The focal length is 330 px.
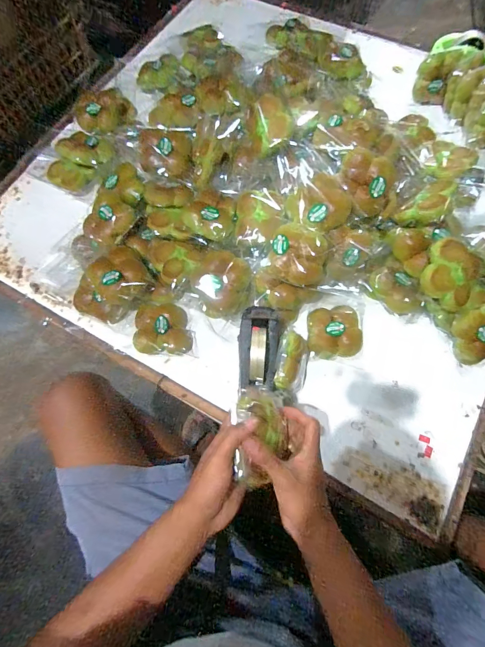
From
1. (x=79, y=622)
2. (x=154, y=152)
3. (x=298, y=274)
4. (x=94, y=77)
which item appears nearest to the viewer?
(x=79, y=622)

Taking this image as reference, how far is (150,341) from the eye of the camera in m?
0.680

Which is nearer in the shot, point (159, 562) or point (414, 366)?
point (159, 562)

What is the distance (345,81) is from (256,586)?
3.526 ft

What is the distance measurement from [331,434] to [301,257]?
1.118ft

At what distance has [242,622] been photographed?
0.373 m

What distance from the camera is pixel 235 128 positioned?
784 mm

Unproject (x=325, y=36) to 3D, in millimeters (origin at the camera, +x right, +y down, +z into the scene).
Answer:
(232, -805, 935)

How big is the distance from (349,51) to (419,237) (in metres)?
0.612

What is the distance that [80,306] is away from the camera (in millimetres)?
736

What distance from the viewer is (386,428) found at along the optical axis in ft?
2.094

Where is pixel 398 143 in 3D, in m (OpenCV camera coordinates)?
(0.322, -0.373, 0.688)

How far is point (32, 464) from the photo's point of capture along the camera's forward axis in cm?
88.0

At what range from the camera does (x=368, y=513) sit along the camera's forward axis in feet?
1.933

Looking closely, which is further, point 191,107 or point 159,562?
point 191,107

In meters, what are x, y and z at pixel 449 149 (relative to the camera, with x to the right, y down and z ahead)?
(0.467, -0.393, 0.751)

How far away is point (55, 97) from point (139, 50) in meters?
0.308

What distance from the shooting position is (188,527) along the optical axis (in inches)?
13.87

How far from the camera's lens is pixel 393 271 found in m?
0.669

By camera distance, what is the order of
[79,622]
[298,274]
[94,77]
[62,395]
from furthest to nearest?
[94,77] > [298,274] > [62,395] > [79,622]

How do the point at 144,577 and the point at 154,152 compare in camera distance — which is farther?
the point at 154,152

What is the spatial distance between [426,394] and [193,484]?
507mm

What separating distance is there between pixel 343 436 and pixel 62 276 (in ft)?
2.312
